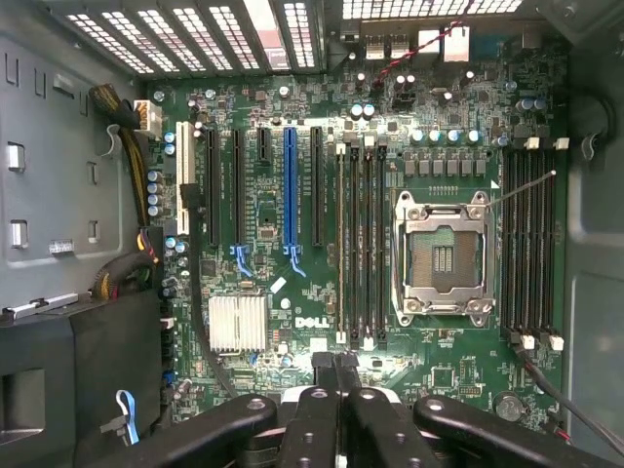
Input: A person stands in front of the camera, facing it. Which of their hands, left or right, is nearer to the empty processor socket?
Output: left
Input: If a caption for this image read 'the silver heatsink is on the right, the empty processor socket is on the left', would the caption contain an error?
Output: yes
